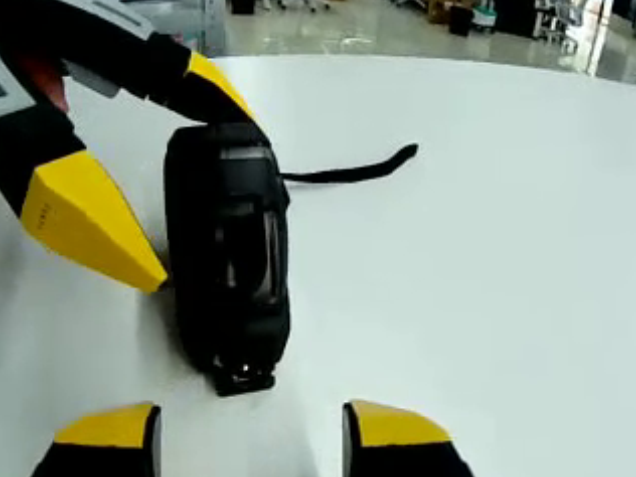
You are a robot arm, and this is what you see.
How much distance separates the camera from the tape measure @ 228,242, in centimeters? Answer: ~14.3 centimeters
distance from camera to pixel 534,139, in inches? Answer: ~15.3 inches
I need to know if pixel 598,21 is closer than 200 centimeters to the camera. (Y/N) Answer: N
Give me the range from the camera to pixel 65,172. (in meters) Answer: ~0.101 meters
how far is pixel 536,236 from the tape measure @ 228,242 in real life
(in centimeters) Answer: ~22.2 centimeters
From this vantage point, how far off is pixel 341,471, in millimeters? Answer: ~147 millimeters
